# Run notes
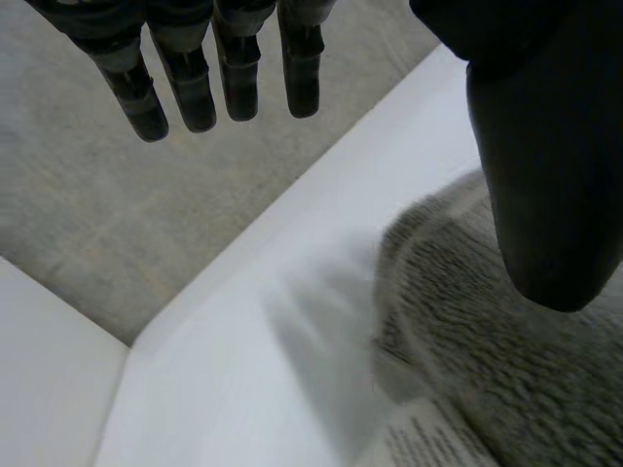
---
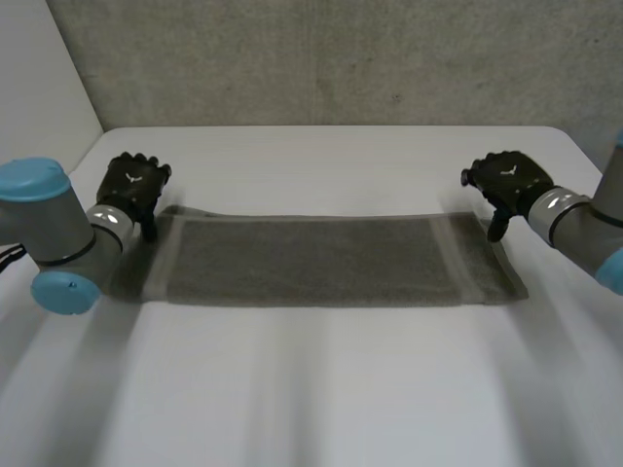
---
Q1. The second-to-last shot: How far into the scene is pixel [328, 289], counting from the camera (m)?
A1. Seen from the camera, pixel [328, 289] lies at a depth of 0.274 meters.

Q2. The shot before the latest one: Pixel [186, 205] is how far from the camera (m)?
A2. In camera coordinates, pixel [186, 205] has a depth of 0.522 meters.

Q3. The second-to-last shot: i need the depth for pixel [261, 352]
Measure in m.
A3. The depth of pixel [261, 352] is 0.274 meters.

